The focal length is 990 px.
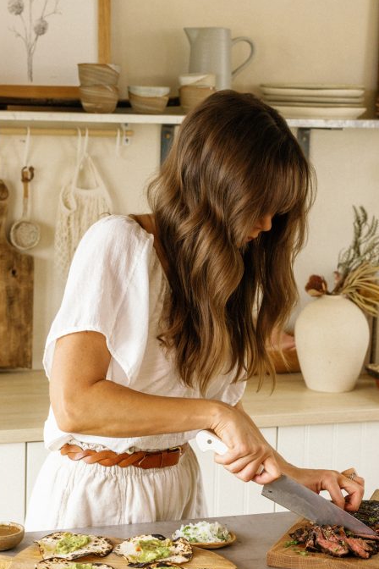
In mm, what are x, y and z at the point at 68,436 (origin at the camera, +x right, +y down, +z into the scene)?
(-217, 273, 1817)

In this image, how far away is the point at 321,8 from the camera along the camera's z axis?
3.18m

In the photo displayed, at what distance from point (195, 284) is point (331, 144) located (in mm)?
1667

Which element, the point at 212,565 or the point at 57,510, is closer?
the point at 212,565

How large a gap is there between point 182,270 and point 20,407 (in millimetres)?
1126

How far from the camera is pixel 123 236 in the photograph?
1.69 metres

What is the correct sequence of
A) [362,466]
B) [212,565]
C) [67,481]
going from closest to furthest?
[212,565] → [67,481] → [362,466]

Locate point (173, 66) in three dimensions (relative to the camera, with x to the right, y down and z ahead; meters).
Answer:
(-0.05, -0.68, 3.09)

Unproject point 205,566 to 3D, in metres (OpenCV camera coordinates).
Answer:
(0.02, 0.42, 1.53)

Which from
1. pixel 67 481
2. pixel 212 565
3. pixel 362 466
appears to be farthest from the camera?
pixel 362 466

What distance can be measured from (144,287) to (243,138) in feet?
0.99

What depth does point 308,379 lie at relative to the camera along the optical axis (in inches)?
117

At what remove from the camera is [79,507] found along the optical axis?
184 cm

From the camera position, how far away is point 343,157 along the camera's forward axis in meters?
3.29

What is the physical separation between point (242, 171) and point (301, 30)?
1.69 metres

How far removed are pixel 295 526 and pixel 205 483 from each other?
1.01m

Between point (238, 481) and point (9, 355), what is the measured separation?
840mm

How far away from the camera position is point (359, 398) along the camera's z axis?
2907 millimetres

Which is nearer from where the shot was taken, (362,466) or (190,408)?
(190,408)

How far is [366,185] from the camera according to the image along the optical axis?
10.9 ft

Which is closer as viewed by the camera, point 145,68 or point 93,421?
point 93,421

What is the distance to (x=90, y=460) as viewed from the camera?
1833 mm

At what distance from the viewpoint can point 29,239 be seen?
10.0 feet
